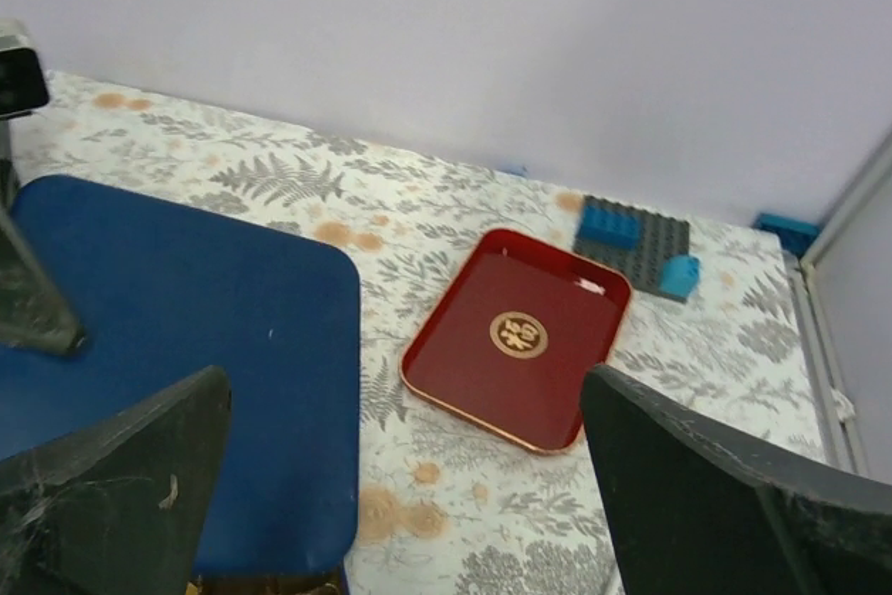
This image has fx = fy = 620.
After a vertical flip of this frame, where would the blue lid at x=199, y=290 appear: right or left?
Left.

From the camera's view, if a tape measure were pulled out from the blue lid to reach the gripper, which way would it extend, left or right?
Right.

